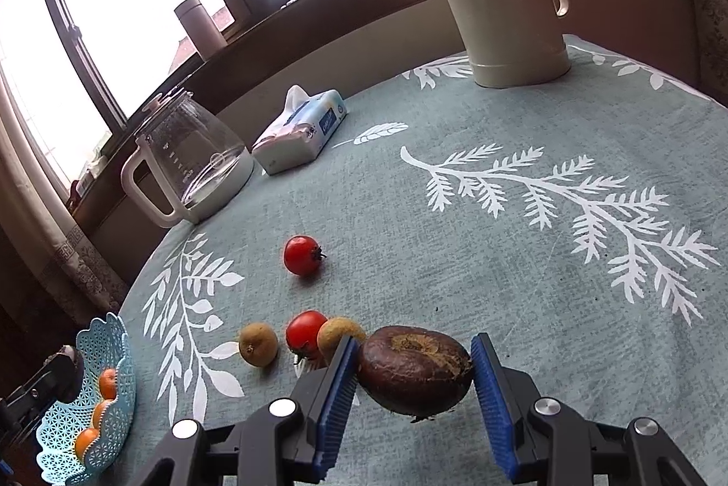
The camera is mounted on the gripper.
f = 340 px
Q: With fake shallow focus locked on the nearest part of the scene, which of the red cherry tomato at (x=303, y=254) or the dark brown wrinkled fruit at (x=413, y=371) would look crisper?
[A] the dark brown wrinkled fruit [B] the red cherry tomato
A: [A] the dark brown wrinkled fruit
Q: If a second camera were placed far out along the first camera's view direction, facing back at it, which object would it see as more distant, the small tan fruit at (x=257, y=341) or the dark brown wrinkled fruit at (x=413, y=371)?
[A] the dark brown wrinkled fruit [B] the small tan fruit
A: [A] the dark brown wrinkled fruit
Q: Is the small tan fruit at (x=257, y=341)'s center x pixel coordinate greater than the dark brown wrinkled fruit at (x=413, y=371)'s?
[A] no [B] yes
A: [A] no
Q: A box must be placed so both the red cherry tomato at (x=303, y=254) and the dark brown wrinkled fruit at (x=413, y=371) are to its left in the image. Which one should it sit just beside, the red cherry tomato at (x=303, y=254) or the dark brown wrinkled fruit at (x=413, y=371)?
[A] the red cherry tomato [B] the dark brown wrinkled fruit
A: [B] the dark brown wrinkled fruit
